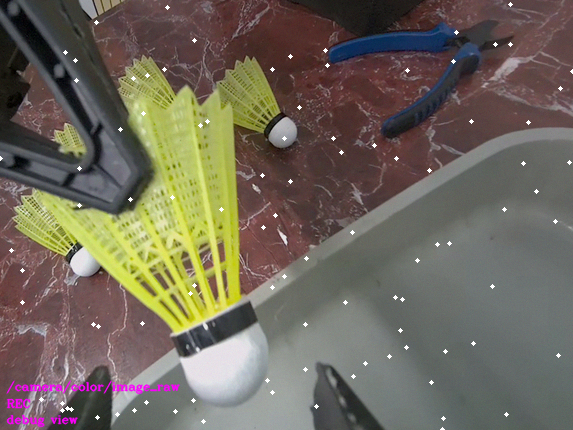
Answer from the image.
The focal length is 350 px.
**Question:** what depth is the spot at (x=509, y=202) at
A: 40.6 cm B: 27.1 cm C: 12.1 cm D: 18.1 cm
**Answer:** B

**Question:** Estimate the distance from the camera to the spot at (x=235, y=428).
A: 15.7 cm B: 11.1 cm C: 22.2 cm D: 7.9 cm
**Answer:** C

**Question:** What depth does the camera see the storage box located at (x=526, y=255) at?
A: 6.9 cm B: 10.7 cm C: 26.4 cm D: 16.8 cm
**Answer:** C

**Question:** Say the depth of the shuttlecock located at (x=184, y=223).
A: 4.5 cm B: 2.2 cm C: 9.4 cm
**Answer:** C

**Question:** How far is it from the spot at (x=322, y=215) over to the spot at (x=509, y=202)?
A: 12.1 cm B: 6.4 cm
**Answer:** A

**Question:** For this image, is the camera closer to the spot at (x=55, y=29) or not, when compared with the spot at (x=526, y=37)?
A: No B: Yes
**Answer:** B

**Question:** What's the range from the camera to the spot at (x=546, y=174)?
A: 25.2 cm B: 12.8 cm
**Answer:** A

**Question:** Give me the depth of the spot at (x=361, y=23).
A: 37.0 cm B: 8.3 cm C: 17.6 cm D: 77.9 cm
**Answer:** A

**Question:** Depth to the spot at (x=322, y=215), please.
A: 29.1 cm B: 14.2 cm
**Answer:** A

